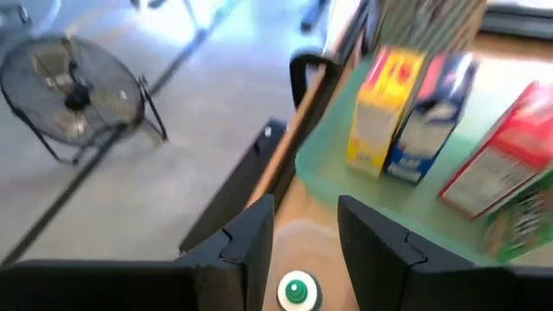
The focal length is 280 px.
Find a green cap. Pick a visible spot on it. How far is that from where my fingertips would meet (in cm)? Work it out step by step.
Where the fingertips would meet: at (305, 207), depth ≈ 11.0 cm
Green cap: at (296, 288), depth ≈ 18.8 cm
Forward = object depth - fingertip depth = 18.8 - 11.0 = 7.8 cm
Right of the fingertips ≈ 0.2 cm
Down from the fingertips ≈ 6.9 cm
Distance = sqrt(forward^2 + right^2 + down^2) = sqrt(7.8^2 + 0.2^2 + 6.9^2) = 10.4 cm
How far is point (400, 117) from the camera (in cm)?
24.5
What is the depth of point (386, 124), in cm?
25.0
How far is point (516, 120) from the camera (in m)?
0.206
